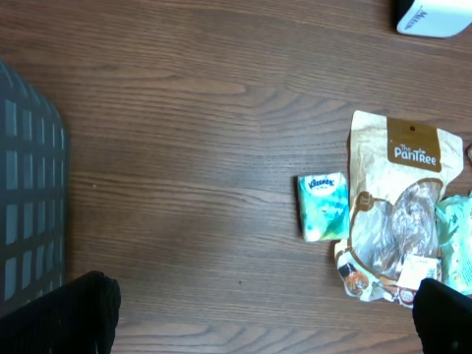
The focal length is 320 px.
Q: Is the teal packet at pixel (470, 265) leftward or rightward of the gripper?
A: right
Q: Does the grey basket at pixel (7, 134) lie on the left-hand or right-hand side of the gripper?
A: left
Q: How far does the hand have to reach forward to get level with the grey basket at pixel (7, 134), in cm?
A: approx. 12.3 cm
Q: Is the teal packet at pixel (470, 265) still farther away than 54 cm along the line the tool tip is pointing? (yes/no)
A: no
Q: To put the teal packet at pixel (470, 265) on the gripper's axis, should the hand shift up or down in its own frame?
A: down
